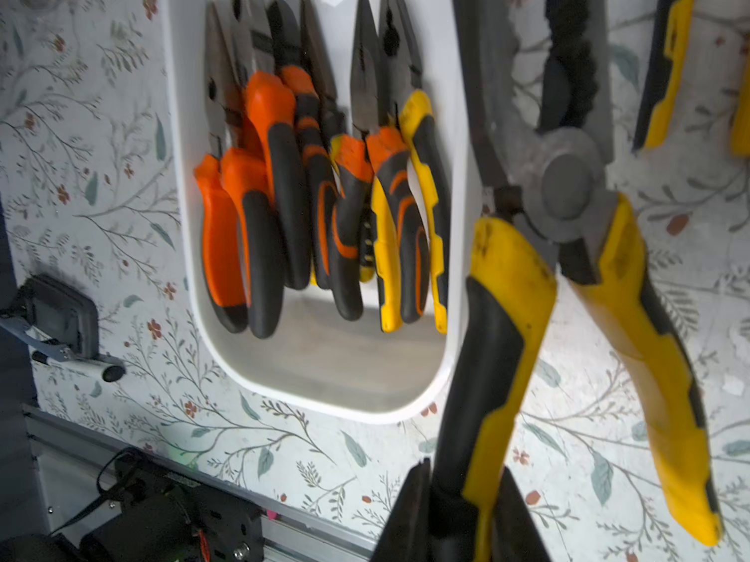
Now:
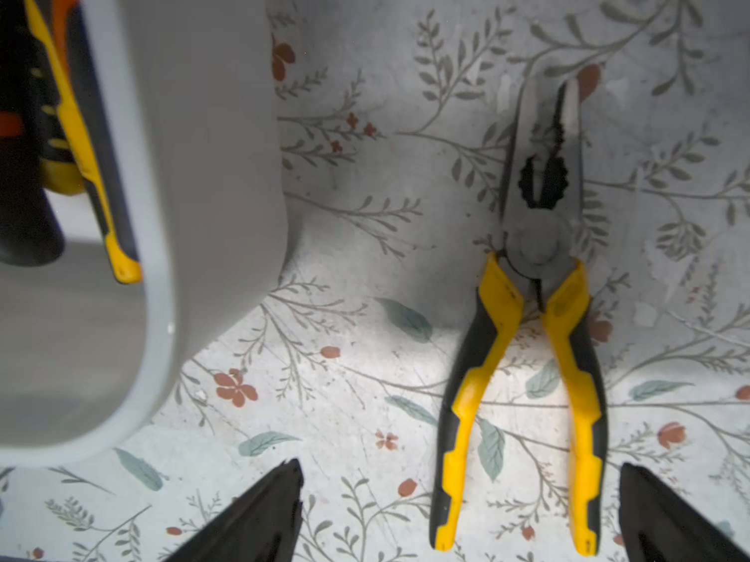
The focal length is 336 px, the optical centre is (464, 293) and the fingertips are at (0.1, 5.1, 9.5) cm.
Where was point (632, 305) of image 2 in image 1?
[721, 376]
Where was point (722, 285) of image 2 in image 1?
out of view
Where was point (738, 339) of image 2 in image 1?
out of view
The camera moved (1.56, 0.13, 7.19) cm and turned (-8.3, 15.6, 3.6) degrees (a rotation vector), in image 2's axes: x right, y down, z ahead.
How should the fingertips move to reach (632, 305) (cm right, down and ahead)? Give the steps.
Same point in image 1: (721, 376)
Lens distortion: small
Without the rotation = (721, 376) rotated by (8.3, -15.6, -3.6) degrees = (597, 306)
Disparity in x = 597 - 632 = -35 px
Pixels from centre = 597 - 464 = 133 px
Depth = (focal length · move right - pixels from centre · move ahead) / disparity = (336 · 1.56 - 133 · 7.19) / (-35) = (524.16 - 956.27) / (-35) = -432.11 / (-35) = 12.3 cm
Right of the camera = (x - centre x) · depth / focal length = (632 - 464) · 12.3 / 336 = 6.2 cm
Down from the camera = (y - centre y) · depth / focal length = (305 - 293) · 12.3 / 336 = 0.4 cm
From the fingertips = (right, down, depth) - fingertips = (6.2, 0.4, 12.3) - (0.1, 5.1, 9.5) = (6.1, -4.7, 2.8) cm
Between the fingers? no
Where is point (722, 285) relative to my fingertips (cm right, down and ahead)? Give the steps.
Same point in image 1: out of view, so can't triangulate
Depth ≈ 12.2 cm
Right of the camera = (x - centre x) · depth / focal length = (722 - 464) · 12.2 / 336 = 9.4 cm
Down from the camera = (y - centre y) · depth / focal length = (285 - 293) · 12.2 / 336 = -0.3 cm
From the fingertips = (right, down, depth) - fingertips = (9.4, -0.3, 12.2) - (0.1, 5.1, 9.5) = (9.3, -5.4, 2.7) cm
Between the fingers? no
